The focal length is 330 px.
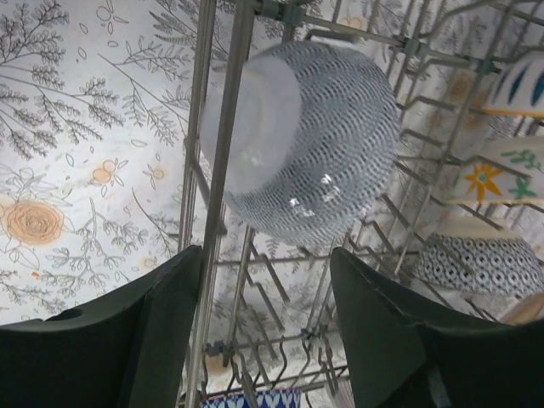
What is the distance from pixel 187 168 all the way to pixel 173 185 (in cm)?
2.0

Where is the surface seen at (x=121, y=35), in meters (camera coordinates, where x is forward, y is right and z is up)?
(0.221, -0.103, 0.118)

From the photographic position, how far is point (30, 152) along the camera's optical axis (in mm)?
235

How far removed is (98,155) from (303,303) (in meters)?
0.279

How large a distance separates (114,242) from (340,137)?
23.2cm

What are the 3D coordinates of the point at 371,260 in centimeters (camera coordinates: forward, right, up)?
(40.9, 12.0, -6.4)

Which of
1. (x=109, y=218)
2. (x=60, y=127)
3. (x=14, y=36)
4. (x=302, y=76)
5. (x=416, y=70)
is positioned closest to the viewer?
(x=302, y=76)

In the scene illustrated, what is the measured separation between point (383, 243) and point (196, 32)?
0.991 ft

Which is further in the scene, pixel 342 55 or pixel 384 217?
pixel 384 217

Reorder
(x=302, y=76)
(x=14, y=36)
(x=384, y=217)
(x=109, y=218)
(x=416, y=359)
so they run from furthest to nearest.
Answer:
(x=384, y=217), (x=109, y=218), (x=14, y=36), (x=302, y=76), (x=416, y=359)

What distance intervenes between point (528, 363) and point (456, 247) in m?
0.297

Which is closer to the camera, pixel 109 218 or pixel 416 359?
pixel 416 359

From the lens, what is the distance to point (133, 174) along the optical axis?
26.7 cm

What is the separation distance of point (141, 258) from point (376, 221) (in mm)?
254

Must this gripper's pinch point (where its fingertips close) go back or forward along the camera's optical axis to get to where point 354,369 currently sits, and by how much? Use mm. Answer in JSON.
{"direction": "back", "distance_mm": 37}

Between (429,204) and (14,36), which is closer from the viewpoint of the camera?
(14,36)

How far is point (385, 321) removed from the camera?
0.268ft

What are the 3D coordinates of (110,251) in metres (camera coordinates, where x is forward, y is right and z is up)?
(0.291, -0.145, -0.037)

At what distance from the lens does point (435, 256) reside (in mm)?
317

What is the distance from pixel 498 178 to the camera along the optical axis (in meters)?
0.264

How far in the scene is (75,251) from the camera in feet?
0.920

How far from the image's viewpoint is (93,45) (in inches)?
8.62

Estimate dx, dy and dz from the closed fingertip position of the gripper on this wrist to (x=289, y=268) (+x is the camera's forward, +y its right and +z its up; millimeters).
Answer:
(221, 21, -48)

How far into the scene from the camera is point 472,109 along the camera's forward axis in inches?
13.82

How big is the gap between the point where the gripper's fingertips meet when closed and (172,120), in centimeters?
15.9

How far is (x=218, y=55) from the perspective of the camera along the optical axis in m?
0.247

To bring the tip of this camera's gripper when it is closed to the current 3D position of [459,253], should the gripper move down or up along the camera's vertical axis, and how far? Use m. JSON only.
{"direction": "down", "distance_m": 0.022}
